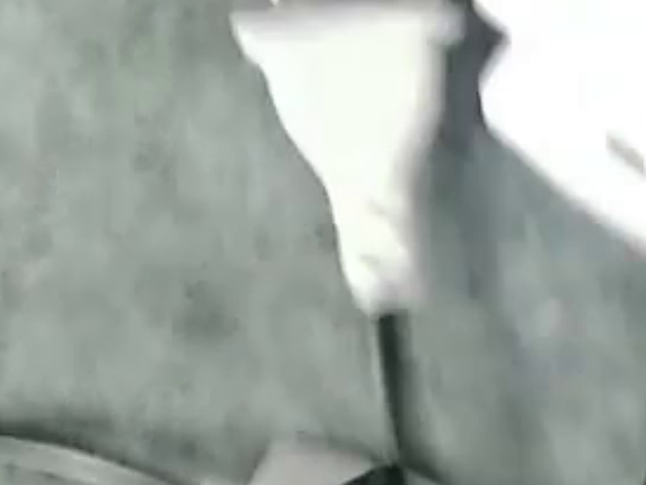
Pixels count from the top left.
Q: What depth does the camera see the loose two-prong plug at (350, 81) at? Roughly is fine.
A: Estimated at 6 inches.
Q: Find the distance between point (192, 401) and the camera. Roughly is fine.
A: 7 inches or so.
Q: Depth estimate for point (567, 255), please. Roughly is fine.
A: 6 inches.
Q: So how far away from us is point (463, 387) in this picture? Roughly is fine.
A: It's 7 inches away.
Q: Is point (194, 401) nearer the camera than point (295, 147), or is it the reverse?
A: Point (295, 147), it seems.
